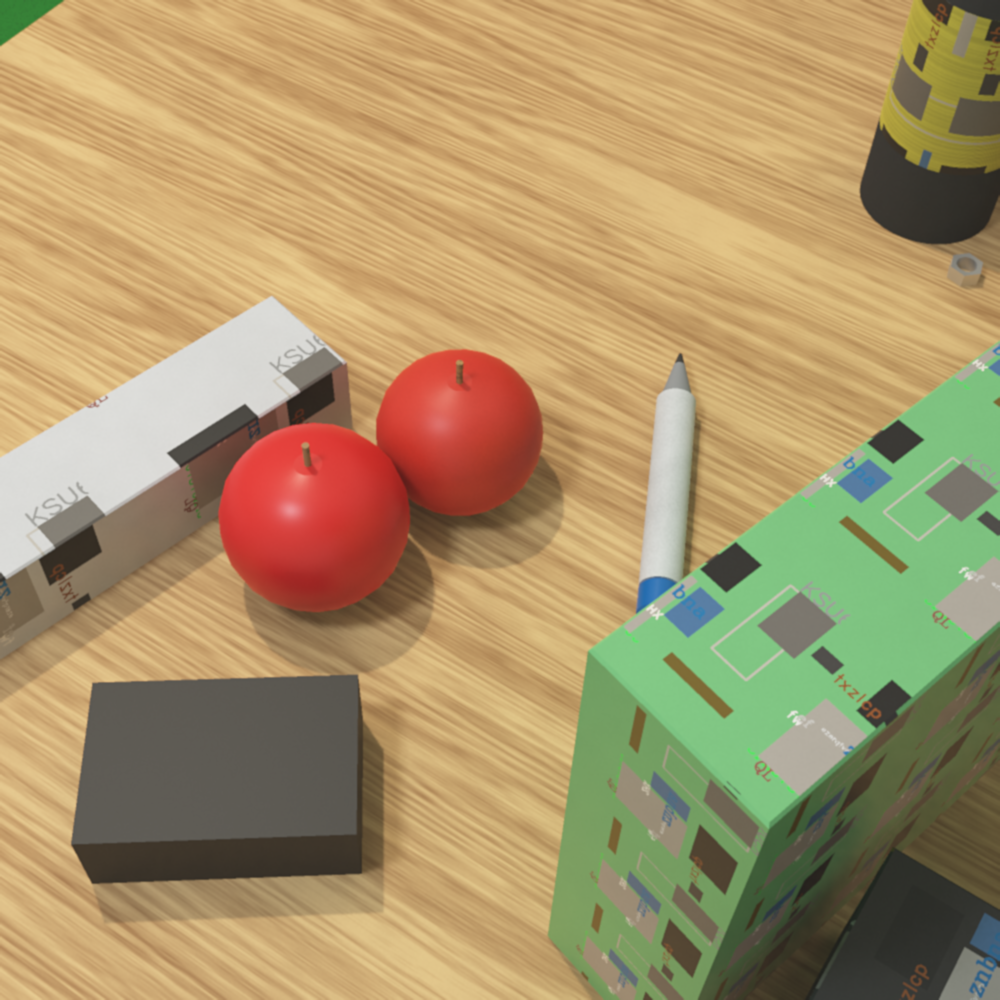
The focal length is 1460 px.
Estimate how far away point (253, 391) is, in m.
0.537
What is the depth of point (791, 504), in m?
0.340
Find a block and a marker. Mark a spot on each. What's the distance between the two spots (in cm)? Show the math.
Block: pixel (221, 779), depth ≈ 45.4 cm
Marker: pixel (668, 488), depth ≈ 54.5 cm
Gap across the image ≈ 17.5 cm
Depth gap = 54.5 - 45.4 = 9.1 cm
Distance = sqrt(gap across the image^2 + depth gap^2) = sqrt(17.5^2 + 9.1^2) = 19.7 cm
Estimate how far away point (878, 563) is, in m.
0.331
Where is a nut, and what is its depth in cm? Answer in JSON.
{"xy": [966, 264], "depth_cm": 63.7}
